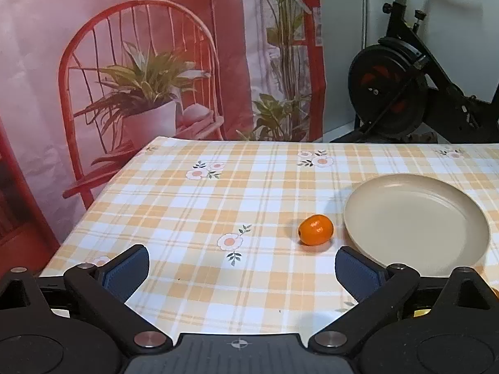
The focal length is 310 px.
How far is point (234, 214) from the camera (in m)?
0.41
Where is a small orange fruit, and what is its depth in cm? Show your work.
Pixel: (316, 230)
Edges: (309, 217), (322, 243)
Apparent size = √((322 − 309)² + (243 − 217)²) = 29 px
Real size ≈ 3.3 cm
Distance from the camera = focal length × real size ÷ apparent size = 310 × 3.3 ÷ 29 = 35.3 cm
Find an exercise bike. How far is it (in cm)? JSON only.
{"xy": [391, 95], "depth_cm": 129.9}
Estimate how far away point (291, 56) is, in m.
0.94
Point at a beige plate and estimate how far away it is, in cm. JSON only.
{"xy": [416, 221], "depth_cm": 34.7}
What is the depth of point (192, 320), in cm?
27.7
